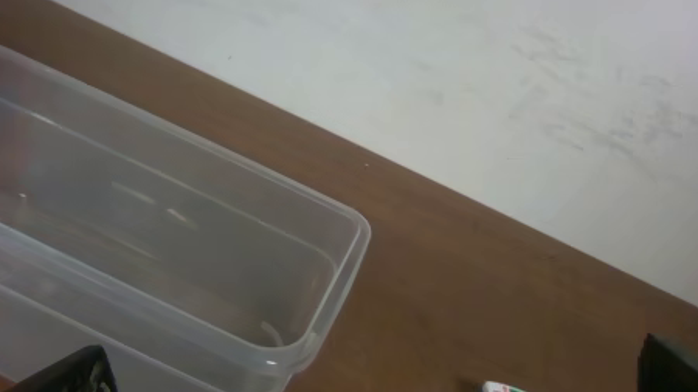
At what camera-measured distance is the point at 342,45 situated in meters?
0.61

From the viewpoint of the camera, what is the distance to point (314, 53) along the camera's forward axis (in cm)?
61.8

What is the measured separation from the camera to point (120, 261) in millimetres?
335

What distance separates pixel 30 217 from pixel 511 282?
0.41 m

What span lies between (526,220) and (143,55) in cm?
53.2

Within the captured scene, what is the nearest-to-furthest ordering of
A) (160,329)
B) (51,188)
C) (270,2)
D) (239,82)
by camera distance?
(160,329), (51,188), (270,2), (239,82)

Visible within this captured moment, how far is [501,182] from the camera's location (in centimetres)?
61.9

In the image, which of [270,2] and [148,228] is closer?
[148,228]

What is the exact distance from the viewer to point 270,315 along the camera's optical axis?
1.109ft

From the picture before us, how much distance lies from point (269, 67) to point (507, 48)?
29.2cm

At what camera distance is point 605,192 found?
59.6 cm

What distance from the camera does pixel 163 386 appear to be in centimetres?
21.5

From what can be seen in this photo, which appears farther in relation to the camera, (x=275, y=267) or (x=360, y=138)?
(x=360, y=138)

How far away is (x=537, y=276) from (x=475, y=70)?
0.24 metres

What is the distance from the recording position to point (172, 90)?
1.928 feet

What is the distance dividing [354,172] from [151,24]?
1.142 ft

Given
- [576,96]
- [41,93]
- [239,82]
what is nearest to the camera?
[41,93]

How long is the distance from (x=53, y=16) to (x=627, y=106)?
71.0 centimetres

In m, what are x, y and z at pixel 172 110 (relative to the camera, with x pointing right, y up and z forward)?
(-0.191, 0.093, 0.546)

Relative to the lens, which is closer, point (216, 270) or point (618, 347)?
point (216, 270)

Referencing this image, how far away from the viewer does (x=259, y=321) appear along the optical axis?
0.34 m

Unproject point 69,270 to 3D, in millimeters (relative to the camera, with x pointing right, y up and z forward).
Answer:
(-108, -29, 194)

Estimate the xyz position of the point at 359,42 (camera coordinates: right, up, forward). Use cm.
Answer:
(1.2, 18.3, 59.8)
